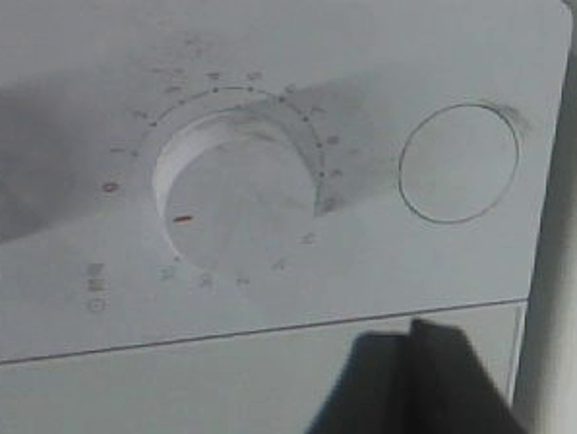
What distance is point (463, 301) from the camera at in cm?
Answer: Point (463, 301) appears at a camera distance of 29 cm.
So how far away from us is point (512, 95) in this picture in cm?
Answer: In camera coordinates, point (512, 95) has a depth of 26 cm.
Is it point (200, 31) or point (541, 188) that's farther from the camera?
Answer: In terms of distance to the camera, between point (200, 31) and point (541, 188) the larger belongs to point (541, 188).
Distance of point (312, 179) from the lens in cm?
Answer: Looking through the camera, point (312, 179) is about 24 cm away.
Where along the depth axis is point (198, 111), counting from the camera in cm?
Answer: The camera is separated from point (198, 111) by 24 cm.
